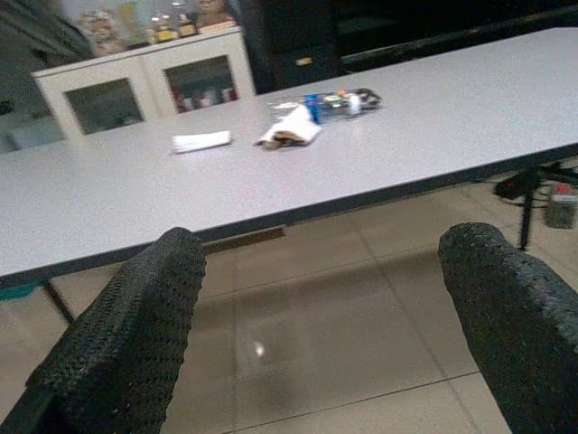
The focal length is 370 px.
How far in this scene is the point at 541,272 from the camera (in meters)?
0.067

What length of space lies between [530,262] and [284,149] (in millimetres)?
482

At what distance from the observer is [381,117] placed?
0.578 metres

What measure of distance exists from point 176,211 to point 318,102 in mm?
313

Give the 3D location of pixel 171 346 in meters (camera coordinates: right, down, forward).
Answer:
(-0.025, 0.027, 0.077)

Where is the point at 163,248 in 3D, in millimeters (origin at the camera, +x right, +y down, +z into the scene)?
(-29, 7, 83)

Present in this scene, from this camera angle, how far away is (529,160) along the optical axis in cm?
37.7

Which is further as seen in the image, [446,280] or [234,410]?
[234,410]

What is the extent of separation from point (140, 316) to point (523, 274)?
0.228ft

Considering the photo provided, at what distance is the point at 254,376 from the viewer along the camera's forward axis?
1.038 metres

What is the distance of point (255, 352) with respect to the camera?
111.4 centimetres

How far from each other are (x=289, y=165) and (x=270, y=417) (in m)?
0.722

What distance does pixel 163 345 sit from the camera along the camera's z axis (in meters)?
0.072

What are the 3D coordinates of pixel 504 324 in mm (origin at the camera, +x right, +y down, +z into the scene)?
(41, 20, 71)

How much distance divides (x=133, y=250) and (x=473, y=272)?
0.353 metres

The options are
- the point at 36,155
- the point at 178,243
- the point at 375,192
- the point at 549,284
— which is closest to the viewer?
the point at 549,284

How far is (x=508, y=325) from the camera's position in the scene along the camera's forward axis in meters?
0.069

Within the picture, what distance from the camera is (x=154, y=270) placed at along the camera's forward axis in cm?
7.3

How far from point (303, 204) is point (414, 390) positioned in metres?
0.756

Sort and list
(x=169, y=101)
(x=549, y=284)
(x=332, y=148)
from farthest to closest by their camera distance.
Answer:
(x=169, y=101), (x=332, y=148), (x=549, y=284)

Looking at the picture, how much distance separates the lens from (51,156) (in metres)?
0.792

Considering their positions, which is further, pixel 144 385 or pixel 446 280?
pixel 446 280

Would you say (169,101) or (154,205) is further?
(169,101)
